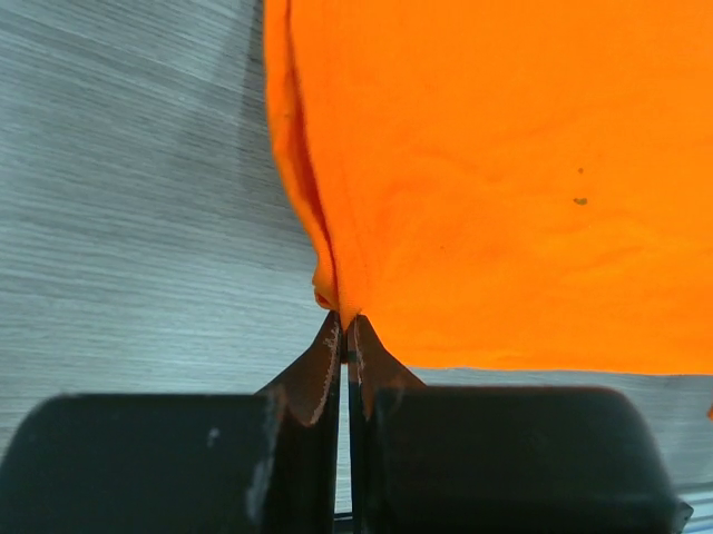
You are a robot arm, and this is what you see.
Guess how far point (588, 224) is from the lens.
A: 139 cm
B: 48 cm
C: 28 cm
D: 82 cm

C

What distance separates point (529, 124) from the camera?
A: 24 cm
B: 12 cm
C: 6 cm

A

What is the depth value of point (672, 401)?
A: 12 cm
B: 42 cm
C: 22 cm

B

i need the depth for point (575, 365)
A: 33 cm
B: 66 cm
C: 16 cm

A

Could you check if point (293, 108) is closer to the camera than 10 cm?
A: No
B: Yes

A

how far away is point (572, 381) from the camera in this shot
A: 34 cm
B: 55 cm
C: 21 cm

A

